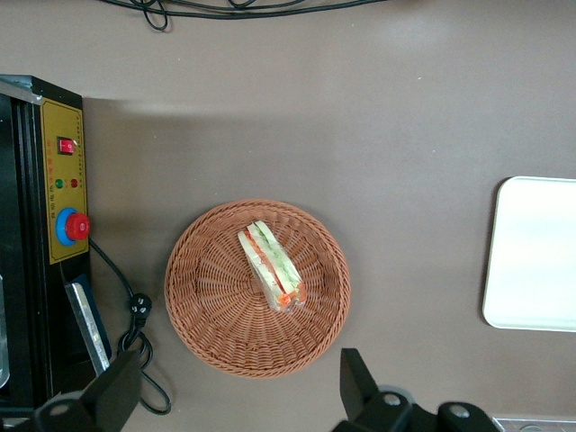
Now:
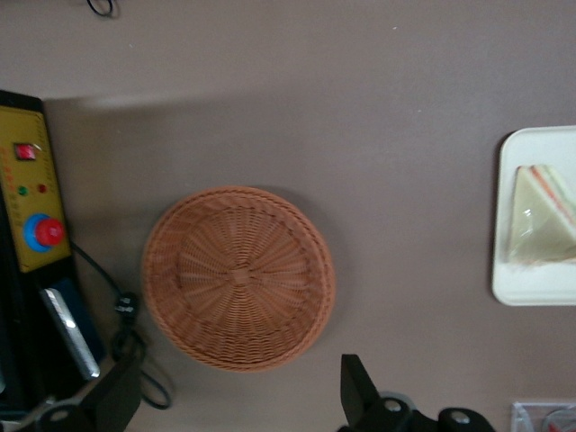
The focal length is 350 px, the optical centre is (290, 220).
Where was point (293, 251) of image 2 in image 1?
[311, 265]
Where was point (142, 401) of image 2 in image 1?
[140, 405]
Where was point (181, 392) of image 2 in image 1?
[181, 398]
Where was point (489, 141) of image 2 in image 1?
[489, 183]
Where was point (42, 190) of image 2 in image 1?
[74, 185]
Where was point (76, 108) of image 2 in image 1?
[116, 110]
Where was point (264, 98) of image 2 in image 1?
[298, 123]
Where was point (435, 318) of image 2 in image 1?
[431, 336]
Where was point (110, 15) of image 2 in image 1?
[163, 29]
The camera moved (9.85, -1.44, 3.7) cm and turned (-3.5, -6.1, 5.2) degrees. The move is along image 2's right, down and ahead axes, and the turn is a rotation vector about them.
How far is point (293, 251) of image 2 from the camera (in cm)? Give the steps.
Match in image 1: (311, 265)
Lens distortion: small
With the camera's turn undone = (311, 265) rotated by (3.5, 6.1, -5.2) degrees = (352, 240)
Disparity in x = 352 - 293 = 59 px
Pixels from centre = 352 - 290 = 62 px
Depth = (focal length * move right - pixels from centre * move ahead) / disparity = (350 * 9.85 - 62 * 3.7) / 59 = (3447.5 - 229.4) / 59 = 3218.1 / 59 = 54.5 cm
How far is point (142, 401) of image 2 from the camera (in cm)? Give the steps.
Match in image 1: (140, 405)
Lens distortion: small
With the camera's turn undone = (140, 405) rotated by (3.5, 6.1, -5.2) degrees = (201, 383)
Disparity in x = 201 - 142 = 59 px
Pixels from centre = 201 - 290 = -89 px
Depth = (focal length * move right - pixels from centre * move ahead) / disparity = (350 * 9.85 - (-89) * 3.7) / 59 = (3447.5 - (-329.3)) / 59 = 3776.8 / 59 = 64.0 cm
